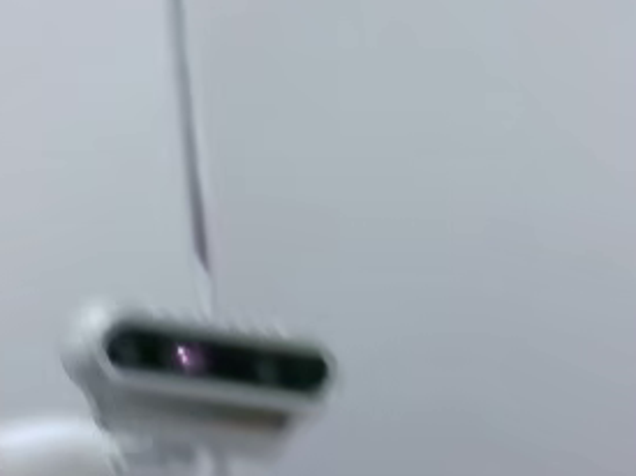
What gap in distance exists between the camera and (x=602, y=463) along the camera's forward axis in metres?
0.769

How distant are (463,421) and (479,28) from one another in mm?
219

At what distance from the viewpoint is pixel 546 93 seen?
79.1 cm

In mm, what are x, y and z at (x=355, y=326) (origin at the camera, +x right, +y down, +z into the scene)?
(20, 48, 748)

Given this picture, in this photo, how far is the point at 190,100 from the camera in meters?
0.745

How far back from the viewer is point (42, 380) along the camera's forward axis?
702 millimetres

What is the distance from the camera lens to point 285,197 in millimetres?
750

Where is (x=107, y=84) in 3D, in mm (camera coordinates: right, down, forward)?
(-110, -80, 739)

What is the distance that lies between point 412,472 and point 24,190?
251 millimetres

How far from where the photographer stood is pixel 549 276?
779mm

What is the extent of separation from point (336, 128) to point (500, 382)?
16.6 centimetres

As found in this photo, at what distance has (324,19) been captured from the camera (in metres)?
0.766

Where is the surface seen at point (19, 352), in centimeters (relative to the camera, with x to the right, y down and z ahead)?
(-14.9, 5.8, 70.5)

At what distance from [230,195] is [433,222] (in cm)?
11.3

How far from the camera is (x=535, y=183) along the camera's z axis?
0.784m

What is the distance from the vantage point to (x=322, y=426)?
28.89 inches

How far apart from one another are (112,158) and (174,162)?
0.106ft
